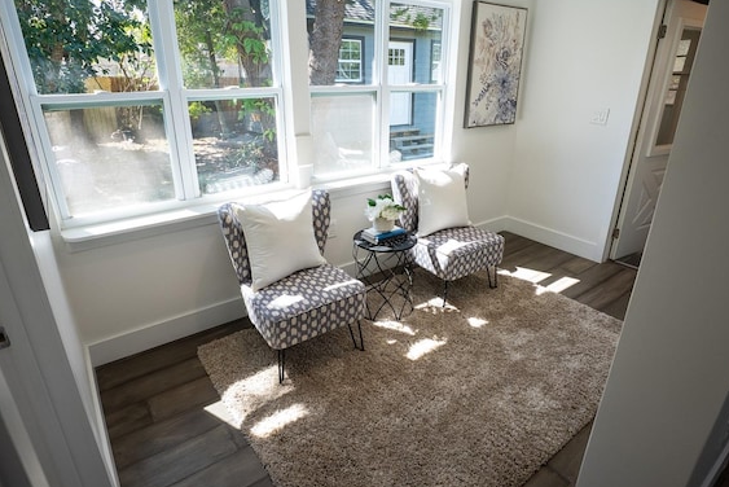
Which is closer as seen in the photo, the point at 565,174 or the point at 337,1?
the point at 337,1

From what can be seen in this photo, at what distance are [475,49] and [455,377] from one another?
2597 mm

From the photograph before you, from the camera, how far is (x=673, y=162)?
1.06m

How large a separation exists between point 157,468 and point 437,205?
7.61 ft

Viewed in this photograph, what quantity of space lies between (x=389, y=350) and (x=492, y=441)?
0.81 meters

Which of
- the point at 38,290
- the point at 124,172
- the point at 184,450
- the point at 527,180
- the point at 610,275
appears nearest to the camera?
the point at 38,290

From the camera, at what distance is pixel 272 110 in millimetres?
2818

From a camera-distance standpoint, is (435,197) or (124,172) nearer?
(124,172)

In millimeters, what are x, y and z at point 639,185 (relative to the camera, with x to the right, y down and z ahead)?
(2319, -487, 3559)

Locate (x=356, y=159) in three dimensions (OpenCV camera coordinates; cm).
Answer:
(-6, -66, 336)

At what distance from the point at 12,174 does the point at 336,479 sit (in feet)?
5.10

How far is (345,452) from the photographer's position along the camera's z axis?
6.21 feet

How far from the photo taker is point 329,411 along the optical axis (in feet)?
6.96

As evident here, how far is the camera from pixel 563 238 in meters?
3.96

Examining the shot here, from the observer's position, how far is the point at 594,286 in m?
3.33

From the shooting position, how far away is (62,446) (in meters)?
1.29

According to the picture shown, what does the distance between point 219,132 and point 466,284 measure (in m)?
2.09

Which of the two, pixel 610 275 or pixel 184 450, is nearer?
pixel 184 450

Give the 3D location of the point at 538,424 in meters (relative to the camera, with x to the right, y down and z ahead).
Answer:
(0.84, 0.87, 2.04)

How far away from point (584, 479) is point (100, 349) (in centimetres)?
247

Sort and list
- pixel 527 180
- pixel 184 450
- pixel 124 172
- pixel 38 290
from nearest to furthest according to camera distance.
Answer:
pixel 38 290
pixel 184 450
pixel 124 172
pixel 527 180

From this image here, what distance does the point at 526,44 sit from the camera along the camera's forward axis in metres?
3.82

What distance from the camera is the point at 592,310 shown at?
3.00 m
